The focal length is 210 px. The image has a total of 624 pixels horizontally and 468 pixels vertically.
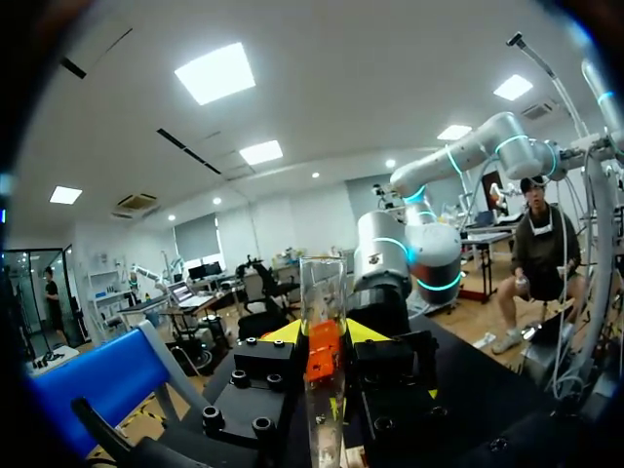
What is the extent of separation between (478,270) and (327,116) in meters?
3.44

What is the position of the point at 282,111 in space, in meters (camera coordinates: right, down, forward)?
(-0.476, -1.563, 2.045)

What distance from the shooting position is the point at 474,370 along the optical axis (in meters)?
0.28

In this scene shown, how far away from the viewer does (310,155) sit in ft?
11.82

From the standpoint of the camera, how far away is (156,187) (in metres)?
2.63

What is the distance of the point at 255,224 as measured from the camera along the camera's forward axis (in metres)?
5.08

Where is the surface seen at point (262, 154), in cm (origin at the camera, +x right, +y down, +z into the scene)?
(-94.1, -141.2, 294.5)

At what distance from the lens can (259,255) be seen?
16.633 feet

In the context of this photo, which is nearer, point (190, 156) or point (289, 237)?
point (190, 156)

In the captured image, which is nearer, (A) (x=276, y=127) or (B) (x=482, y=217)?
(A) (x=276, y=127)

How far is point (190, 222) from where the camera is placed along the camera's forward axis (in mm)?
5017

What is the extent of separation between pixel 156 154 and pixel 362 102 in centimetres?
271.8

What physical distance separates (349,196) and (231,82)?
4.29 metres

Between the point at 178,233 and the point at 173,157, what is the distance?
374.2 centimetres

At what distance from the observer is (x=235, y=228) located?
5.04 meters

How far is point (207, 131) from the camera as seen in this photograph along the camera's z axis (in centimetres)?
190.4

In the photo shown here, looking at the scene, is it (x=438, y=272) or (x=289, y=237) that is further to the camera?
(x=289, y=237)

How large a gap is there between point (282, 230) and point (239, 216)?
1.21 metres

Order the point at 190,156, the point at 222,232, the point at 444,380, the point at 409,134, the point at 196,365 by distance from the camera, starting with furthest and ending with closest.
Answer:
the point at 222,232 → the point at 409,134 → the point at 190,156 → the point at 196,365 → the point at 444,380

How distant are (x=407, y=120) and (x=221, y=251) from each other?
5109 mm

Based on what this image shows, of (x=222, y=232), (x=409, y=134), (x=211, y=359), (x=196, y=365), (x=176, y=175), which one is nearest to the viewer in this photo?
(x=196, y=365)

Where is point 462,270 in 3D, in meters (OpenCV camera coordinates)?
(2.555, 0.478, 3.148)

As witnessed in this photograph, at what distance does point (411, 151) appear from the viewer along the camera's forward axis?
399.2cm
